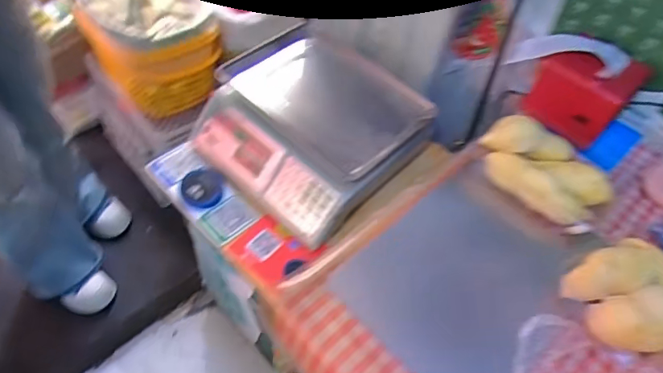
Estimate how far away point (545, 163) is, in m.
0.659
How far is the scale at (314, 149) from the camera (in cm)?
89.4
